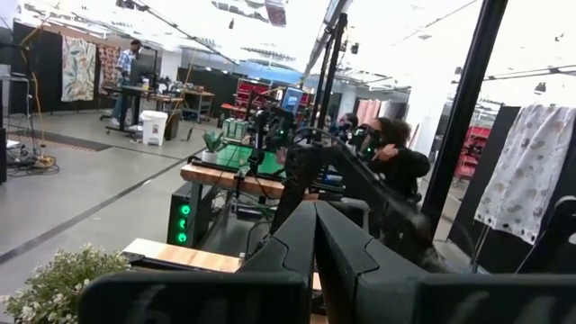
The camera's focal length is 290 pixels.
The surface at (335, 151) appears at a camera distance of 0.57 metres.
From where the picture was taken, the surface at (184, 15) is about 5.20 metres away.
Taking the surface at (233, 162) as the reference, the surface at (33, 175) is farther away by 1.25 metres.
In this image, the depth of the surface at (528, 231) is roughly 2.67 metres.
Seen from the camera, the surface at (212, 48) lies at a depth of 5.31 metres.
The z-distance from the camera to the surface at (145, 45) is 5.32 metres.
